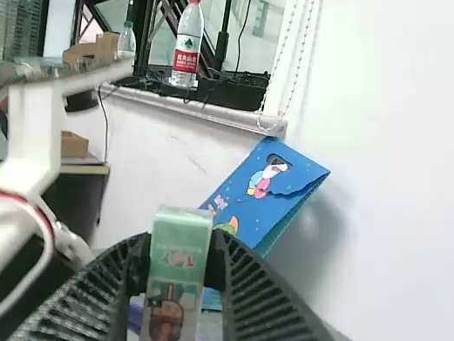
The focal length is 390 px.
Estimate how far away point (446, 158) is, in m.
0.467
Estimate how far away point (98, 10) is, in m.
2.304
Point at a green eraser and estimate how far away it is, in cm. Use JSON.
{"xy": [174, 296], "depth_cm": 12.1}
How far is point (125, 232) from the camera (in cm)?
117.9
